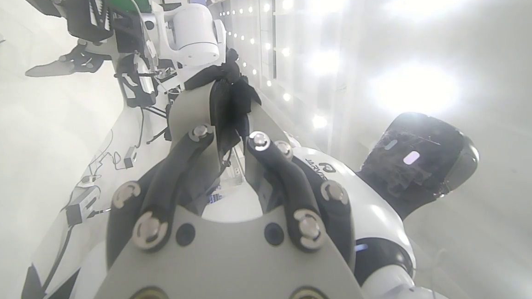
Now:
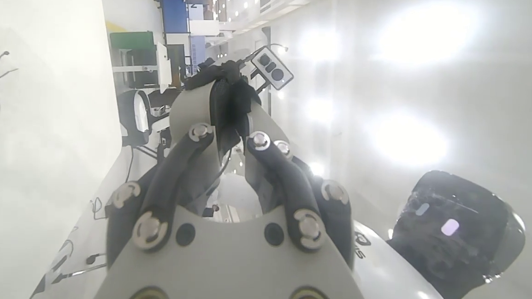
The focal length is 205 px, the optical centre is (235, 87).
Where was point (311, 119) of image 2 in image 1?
[316, 74]
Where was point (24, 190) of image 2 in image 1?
[32, 136]
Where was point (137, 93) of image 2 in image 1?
[138, 56]
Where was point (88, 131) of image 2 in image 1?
[85, 89]
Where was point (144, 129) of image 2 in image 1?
[150, 90]
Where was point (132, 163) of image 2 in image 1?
[144, 122]
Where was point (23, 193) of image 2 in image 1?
[32, 138]
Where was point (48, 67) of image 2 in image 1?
[32, 28]
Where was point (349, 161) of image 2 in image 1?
[351, 114]
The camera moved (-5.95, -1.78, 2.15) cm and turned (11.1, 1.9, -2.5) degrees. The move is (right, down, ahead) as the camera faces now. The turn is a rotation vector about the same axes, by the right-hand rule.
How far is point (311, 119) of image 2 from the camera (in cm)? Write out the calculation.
In image 1: (316, 74)
Lens distortion: small
Corrected for the turn = (316, 74) rotated by (-11.1, -1.9, 2.5) degrees = (308, 117)
Disparity in x = 308 - 311 = -3 px, too small to triangulate
Estimated depth ≈ 494.1 cm
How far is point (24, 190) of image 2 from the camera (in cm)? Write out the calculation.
In image 1: (32, 136)
Lens distortion: small
Corrected for the turn = (32, 136) rotated by (-11.1, -1.9, 2.5) degrees = (1, 173)
Disparity in x = 1 - 24 = -23 px
Pixels from centre = 1 - 235 = -234 px
Depth = (focal length × move right - pixels from centre × move ahead) / disparity = (205 × (-5.95) - (-234) × 2.15) / (-23) = (-1219.75 - (-503.1)) / (-23) = -716.65 / (-23) = 31.2 cm
